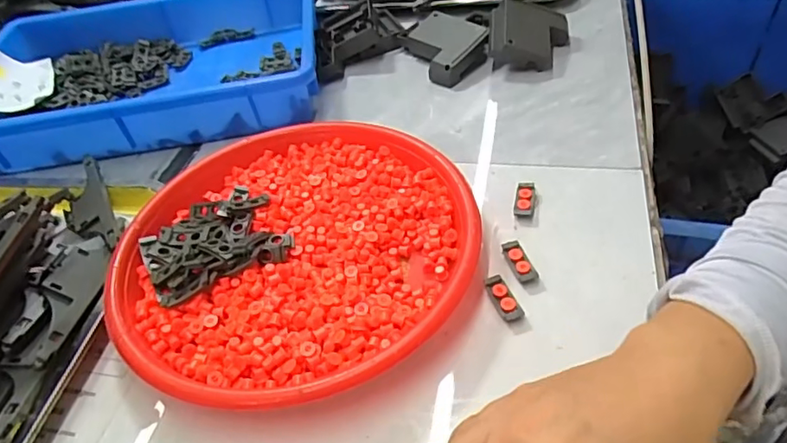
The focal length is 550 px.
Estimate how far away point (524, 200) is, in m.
0.415
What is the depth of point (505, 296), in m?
0.354
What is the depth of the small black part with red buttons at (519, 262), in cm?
37.7
